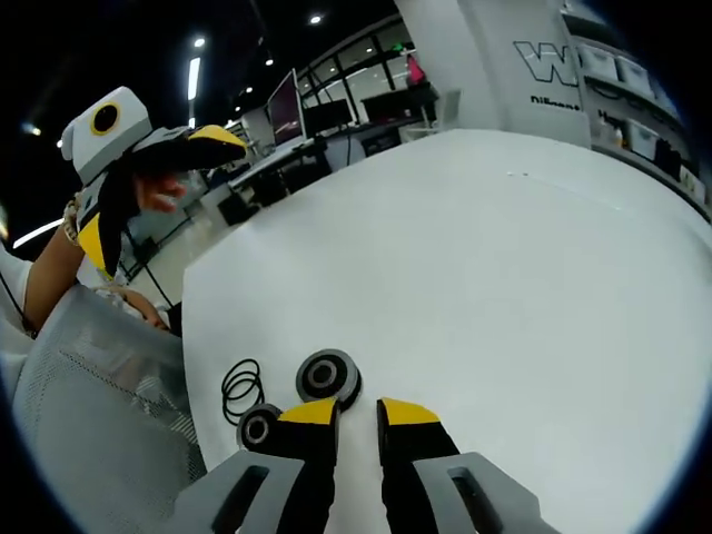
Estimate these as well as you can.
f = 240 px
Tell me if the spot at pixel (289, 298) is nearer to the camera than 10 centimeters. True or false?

False.

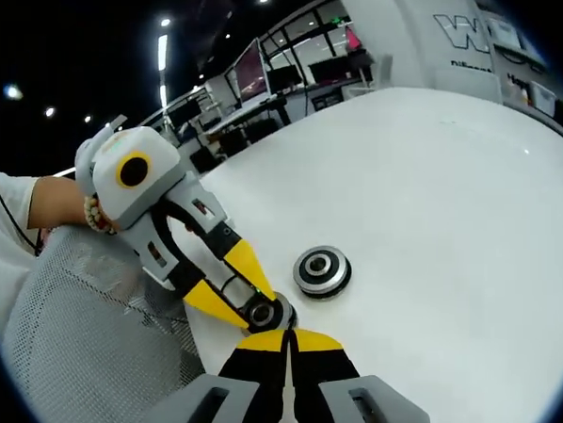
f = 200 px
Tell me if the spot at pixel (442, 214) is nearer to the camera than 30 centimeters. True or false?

True.

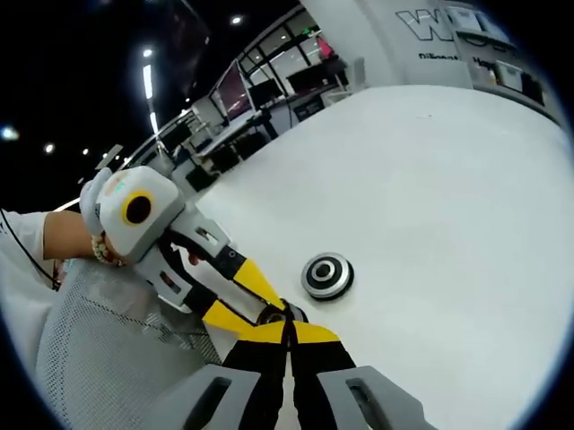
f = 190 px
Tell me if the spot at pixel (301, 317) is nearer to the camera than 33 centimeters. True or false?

True.

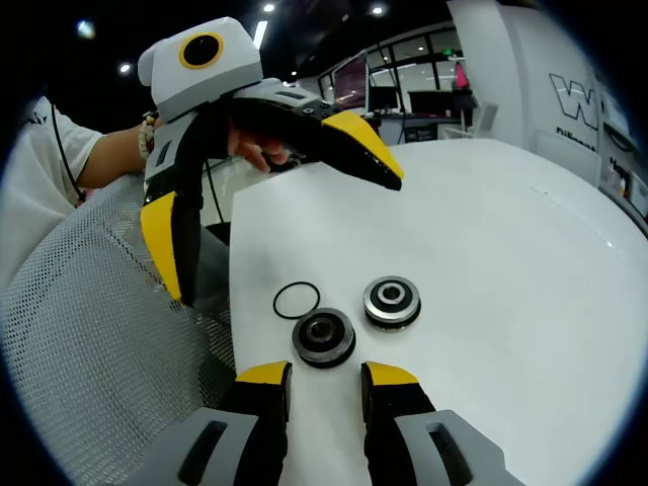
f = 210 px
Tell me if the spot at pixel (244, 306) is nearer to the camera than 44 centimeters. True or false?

True.

